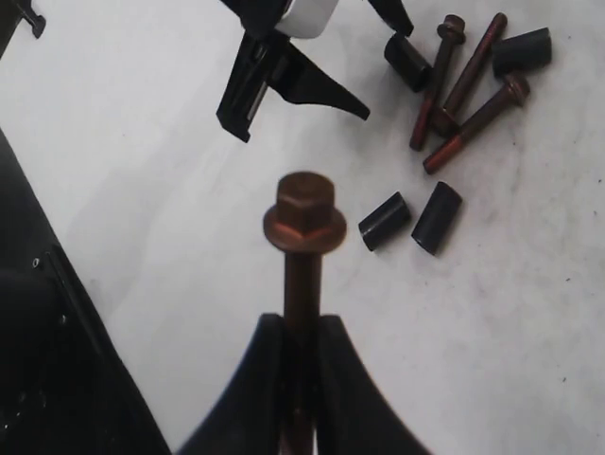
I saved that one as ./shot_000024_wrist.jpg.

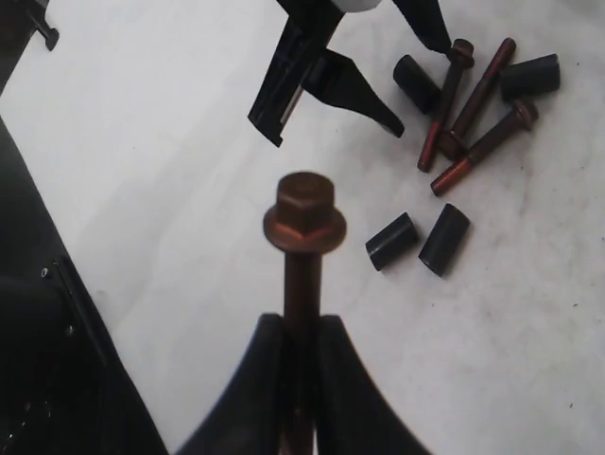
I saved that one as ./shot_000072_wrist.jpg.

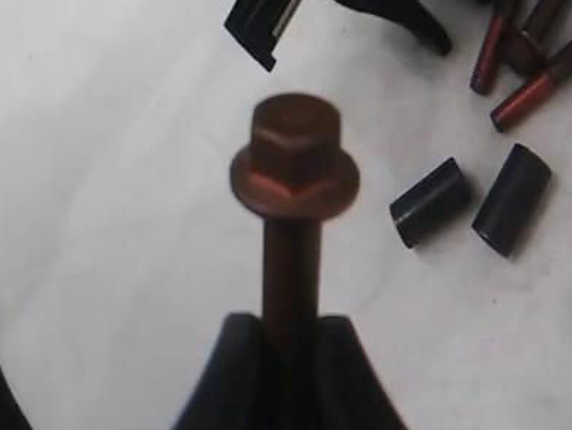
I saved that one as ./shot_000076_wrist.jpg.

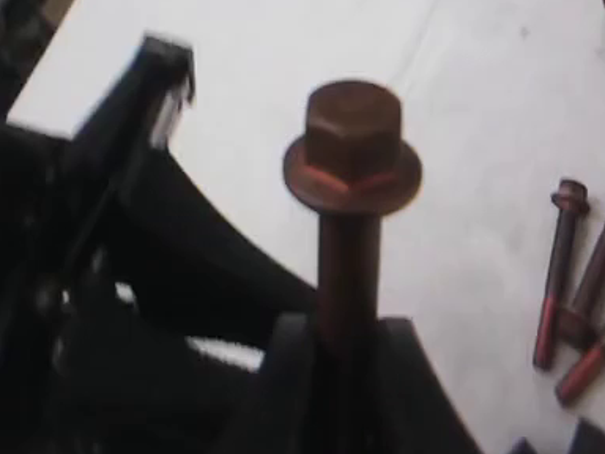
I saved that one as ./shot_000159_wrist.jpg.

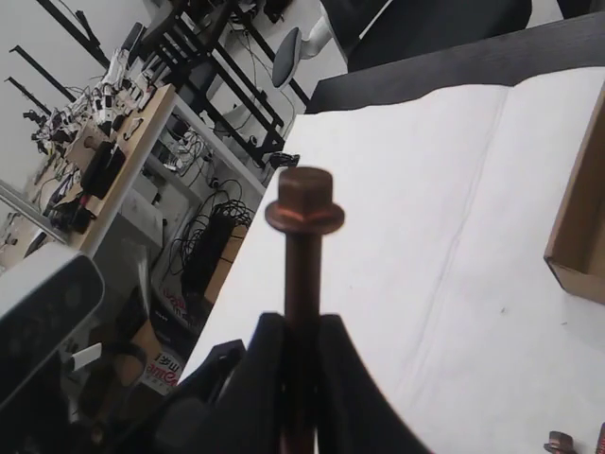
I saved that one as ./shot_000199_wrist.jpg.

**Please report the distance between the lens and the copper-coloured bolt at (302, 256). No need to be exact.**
98 millimetres.

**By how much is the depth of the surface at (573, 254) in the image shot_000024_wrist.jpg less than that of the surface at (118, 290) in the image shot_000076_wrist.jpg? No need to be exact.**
137 millimetres.

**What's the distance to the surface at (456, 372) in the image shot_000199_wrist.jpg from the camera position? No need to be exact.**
358 millimetres.

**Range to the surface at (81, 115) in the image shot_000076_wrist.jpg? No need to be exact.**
420 millimetres.

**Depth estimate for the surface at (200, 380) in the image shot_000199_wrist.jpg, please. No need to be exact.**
178 millimetres.

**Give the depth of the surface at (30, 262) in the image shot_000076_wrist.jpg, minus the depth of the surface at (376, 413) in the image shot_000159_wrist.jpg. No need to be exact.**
323 millimetres.

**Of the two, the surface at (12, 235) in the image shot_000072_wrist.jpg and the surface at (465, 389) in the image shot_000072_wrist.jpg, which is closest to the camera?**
The surface at (465, 389) in the image shot_000072_wrist.jpg.

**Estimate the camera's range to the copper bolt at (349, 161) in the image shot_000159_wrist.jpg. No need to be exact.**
92 millimetres.

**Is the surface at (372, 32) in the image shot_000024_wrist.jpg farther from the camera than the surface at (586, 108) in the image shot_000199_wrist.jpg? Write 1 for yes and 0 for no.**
0

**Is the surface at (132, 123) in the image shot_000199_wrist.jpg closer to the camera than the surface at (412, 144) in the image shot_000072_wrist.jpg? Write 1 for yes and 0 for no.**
0

